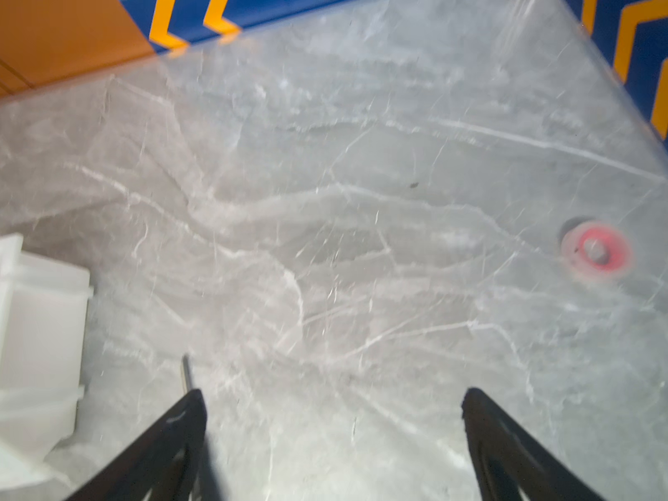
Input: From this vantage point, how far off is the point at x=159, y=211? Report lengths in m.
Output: 0.325
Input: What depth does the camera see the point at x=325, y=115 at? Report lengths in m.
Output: 0.336
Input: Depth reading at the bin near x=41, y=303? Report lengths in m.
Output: 0.253
